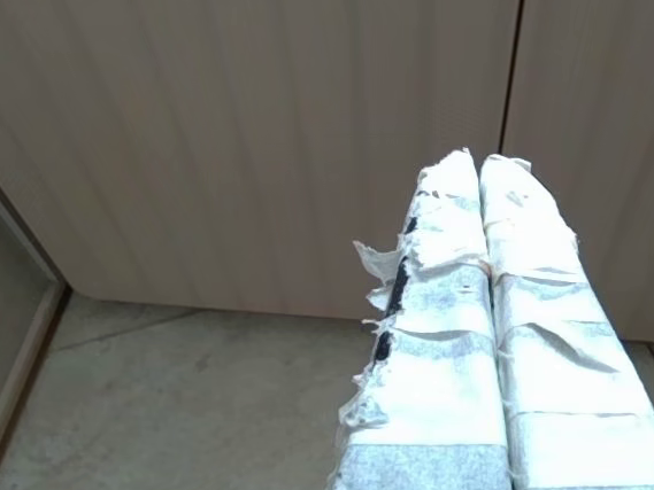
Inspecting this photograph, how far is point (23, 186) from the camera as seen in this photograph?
67.1 centimetres

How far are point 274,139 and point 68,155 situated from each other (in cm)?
17.2

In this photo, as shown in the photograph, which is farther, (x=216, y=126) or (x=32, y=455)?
(x=32, y=455)

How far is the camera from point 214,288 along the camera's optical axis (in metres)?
0.780

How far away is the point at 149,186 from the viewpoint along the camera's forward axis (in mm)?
642

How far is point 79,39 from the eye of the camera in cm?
51.2

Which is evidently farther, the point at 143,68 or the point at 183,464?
the point at 183,464

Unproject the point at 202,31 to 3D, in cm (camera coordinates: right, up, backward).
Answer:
(-7.6, 13.5, -48.8)

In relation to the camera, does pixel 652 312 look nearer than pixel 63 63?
No

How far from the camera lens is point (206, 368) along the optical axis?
2.731 ft

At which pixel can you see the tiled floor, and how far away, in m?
[197, 458], 0.774 m

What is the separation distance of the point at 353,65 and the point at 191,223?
253mm

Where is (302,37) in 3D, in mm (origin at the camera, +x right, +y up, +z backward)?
(-13, 130, -478)

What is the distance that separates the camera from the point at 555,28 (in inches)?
17.25

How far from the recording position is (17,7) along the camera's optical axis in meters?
0.496

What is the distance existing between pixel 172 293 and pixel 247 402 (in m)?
0.137

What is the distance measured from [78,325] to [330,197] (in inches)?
15.79

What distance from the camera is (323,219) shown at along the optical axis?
649 mm
